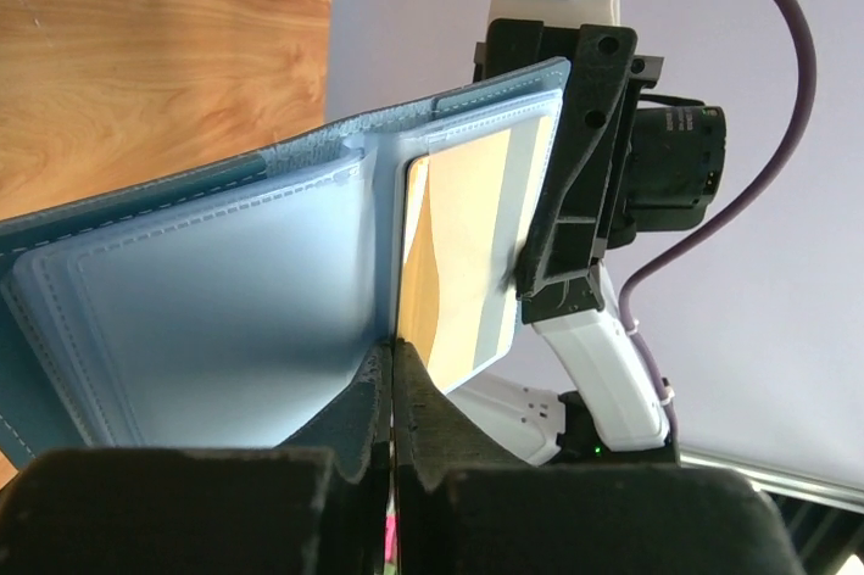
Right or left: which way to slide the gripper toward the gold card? right
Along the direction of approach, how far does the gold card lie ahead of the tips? 25 mm
